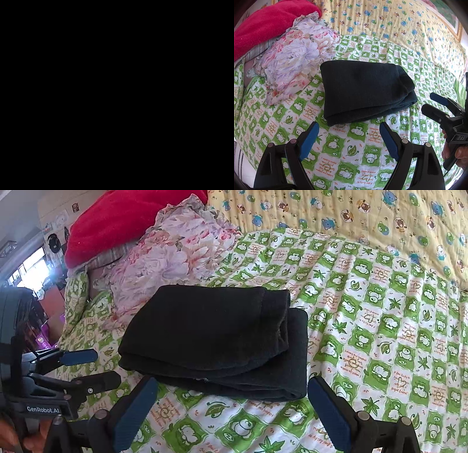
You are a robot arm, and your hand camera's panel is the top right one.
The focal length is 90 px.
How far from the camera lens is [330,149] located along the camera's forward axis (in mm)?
156

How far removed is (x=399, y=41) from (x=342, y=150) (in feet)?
1.866

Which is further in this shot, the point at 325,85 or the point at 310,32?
the point at 310,32

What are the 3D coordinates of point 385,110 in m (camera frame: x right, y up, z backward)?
(0.080, -0.026, -0.184)

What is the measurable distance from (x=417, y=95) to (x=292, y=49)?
0.496m

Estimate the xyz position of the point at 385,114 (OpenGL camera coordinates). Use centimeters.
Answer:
(9.0, -3.9, -20.8)

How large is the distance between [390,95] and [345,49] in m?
0.331

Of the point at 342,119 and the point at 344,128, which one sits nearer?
the point at 342,119

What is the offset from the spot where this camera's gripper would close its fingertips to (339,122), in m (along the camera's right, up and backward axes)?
(-0.018, -0.009, -0.028)

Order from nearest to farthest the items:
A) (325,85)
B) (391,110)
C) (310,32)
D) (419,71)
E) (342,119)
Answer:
(342,119) → (325,85) → (391,110) → (310,32) → (419,71)

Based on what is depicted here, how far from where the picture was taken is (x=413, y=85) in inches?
7.58

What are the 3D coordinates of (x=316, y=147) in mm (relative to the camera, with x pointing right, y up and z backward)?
(-66, -101, -155)

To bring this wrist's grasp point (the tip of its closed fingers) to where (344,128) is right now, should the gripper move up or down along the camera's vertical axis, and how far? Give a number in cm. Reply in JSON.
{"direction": "down", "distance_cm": 3.1}

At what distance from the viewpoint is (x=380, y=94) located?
0.594 ft

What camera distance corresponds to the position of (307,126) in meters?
0.182

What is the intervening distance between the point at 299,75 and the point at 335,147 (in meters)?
0.242

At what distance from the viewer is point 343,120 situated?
0.522 ft

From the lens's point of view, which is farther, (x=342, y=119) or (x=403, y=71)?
(x=403, y=71)

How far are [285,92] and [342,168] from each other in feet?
0.764

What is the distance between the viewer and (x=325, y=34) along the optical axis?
1.077ft

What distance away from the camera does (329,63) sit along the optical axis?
0.210 m

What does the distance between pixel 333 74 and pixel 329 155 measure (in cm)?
17.0

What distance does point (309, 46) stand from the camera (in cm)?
28.7

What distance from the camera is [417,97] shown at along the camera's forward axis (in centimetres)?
26.4

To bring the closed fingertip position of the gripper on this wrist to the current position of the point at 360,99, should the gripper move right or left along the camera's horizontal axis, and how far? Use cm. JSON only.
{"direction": "right", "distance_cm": 2.2}

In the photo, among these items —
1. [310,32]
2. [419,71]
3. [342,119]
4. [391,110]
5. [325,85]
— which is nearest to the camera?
[342,119]

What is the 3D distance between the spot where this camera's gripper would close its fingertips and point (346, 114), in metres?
0.029
